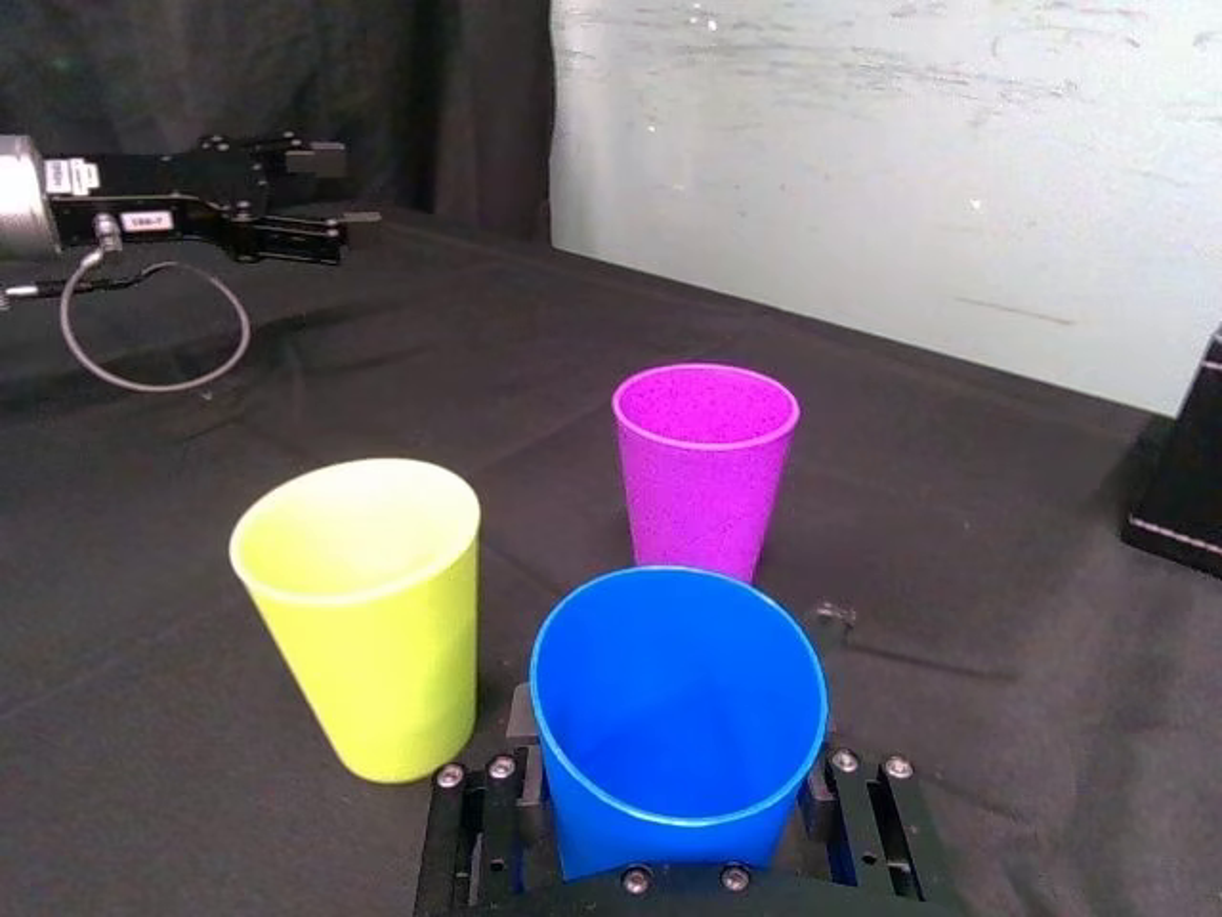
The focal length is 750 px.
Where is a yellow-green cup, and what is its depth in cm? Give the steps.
Position in the image: (354, 558)
Edges: (320, 470), (469, 739)
Apparent size = sqrt((469 - 320)**2 + (739 - 470)**2) = 308 px
True size ~ 9.4 cm
Depth = focal length * true size / apparent size = 750 * 9.4 / 308 = 22.9 cm
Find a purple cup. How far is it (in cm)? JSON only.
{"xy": [707, 428], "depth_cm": 29.9}
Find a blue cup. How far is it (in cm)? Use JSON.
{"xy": [676, 682], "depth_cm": 17.9}
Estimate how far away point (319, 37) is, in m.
0.778
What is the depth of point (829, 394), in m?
0.448
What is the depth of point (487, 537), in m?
0.330
